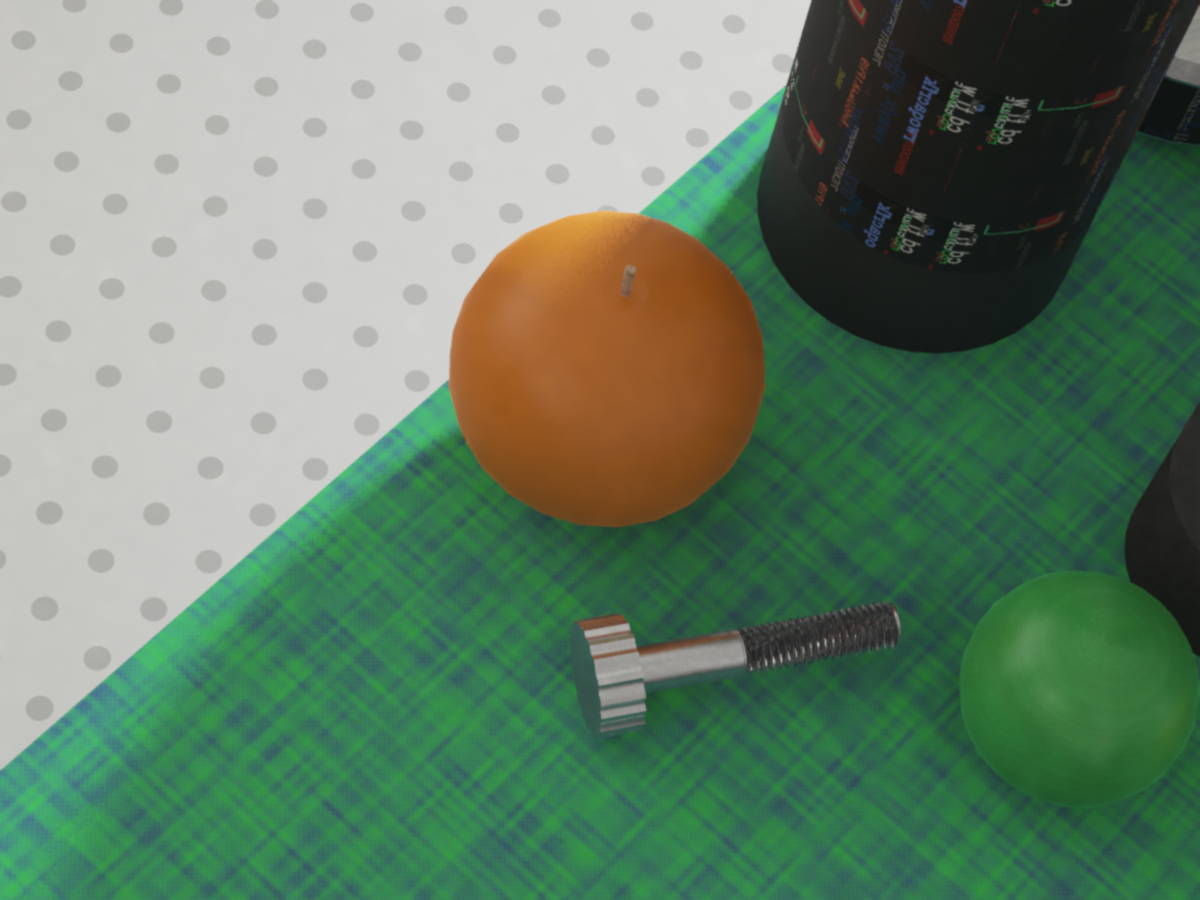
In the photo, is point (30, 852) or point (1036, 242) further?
point (1036, 242)

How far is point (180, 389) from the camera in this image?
1.787 meters

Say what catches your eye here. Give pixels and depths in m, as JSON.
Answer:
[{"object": "ball", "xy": [1079, 689], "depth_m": 0.642}]

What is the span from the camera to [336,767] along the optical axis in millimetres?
669

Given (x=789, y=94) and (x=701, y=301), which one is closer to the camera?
(x=701, y=301)

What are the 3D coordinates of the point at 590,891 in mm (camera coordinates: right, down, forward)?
(-2, 104, 661)

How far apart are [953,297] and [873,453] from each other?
4.6 centimetres

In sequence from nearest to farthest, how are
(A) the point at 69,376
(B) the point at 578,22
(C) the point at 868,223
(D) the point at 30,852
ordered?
(D) the point at 30,852, (C) the point at 868,223, (A) the point at 69,376, (B) the point at 578,22

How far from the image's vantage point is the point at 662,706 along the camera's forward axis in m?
0.686

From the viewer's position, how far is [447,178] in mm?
1888

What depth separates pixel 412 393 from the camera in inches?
71.08

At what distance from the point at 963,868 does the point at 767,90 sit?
132.8 cm

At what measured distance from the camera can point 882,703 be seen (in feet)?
2.276

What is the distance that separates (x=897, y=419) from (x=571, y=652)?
0.115 metres

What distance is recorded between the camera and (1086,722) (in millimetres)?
642

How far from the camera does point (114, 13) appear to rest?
1.921 m

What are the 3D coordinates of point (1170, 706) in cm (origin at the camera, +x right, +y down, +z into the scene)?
(13.2, 5.9, 64.8)

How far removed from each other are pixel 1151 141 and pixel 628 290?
0.674 ft
